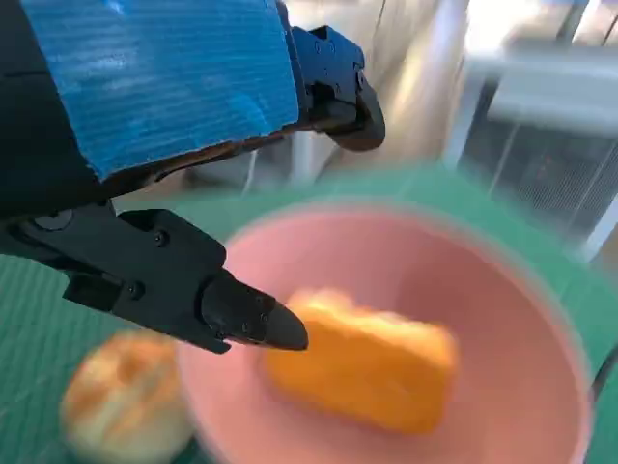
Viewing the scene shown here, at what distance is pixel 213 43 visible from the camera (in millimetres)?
62

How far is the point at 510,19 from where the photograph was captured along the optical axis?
1127 millimetres

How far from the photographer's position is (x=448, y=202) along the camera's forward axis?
47.0cm

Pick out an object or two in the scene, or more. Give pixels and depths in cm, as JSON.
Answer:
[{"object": "bread", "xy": [362, 362], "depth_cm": 19.3}, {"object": "bowl", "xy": [503, 328], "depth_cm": 21.5}]

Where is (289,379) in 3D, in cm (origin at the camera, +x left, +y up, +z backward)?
(1.0, -8.1, -21.0)

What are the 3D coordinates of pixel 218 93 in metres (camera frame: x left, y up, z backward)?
(0.015, 0.024, -0.064)

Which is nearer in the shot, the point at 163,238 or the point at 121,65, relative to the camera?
the point at 121,65

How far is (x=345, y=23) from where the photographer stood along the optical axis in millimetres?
1423

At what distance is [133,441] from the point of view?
0.672 feet

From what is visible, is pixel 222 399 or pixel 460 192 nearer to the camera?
pixel 222 399

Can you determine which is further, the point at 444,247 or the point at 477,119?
the point at 477,119

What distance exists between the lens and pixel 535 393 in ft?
0.596

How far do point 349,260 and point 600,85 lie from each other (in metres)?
0.922

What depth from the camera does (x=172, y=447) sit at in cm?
21.6

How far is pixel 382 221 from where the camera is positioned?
0.267m

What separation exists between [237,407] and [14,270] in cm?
28.3

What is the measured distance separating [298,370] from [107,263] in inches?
6.07

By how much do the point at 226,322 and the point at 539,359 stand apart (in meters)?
0.172
